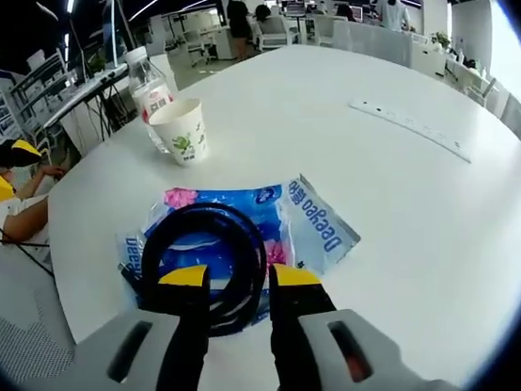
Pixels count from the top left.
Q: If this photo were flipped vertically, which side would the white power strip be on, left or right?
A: right
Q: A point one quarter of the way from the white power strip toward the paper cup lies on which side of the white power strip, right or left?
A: left
